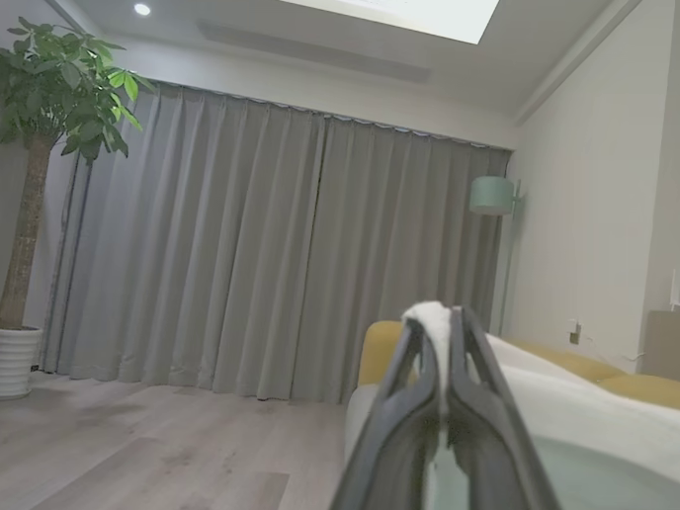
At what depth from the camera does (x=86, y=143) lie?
2.769m

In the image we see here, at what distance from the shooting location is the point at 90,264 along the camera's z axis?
136.67 inches

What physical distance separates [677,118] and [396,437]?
2.041m

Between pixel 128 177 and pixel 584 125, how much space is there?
113.64 inches

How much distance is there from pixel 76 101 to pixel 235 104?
3.577ft

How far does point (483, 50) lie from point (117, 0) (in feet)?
7.451

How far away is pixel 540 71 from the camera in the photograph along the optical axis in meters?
2.903

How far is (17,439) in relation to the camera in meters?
2.156

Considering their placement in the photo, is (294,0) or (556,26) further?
(294,0)

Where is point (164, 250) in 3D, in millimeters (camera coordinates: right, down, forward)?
(-1138, -21, 3499)

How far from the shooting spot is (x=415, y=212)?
11.468 feet

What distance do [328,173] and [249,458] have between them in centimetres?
201.7

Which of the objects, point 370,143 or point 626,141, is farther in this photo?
point 370,143

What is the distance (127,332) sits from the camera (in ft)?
11.283

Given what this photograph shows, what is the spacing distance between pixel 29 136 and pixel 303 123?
5.132ft

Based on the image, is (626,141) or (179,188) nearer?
(626,141)

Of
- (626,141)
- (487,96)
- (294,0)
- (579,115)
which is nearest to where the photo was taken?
(626,141)

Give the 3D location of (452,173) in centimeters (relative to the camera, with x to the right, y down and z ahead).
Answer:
(82.7, -60.5, 353.2)

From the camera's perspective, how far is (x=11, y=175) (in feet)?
9.793

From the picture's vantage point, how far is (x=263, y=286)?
3440 millimetres

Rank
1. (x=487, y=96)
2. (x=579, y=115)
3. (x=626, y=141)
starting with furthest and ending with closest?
(x=487, y=96), (x=579, y=115), (x=626, y=141)

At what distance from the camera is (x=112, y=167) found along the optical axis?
3.555 m

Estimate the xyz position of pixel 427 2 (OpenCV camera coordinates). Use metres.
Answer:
(0.485, -1.401, 2.704)
